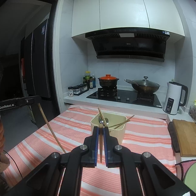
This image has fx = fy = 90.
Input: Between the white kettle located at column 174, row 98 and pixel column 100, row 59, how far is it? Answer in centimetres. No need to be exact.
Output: I'd say 108 centimeters.
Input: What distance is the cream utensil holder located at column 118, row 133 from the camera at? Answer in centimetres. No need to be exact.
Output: It's about 38 centimeters away.
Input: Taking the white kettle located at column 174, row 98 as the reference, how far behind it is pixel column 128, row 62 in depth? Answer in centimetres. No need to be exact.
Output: The gap is 61 centimeters.
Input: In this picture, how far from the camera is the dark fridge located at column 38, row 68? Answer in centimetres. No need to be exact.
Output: Depth: 98 centimeters.
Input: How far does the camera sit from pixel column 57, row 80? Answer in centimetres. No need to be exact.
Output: Somewhere near 88 centimeters.
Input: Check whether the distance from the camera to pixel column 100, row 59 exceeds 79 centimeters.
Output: Yes
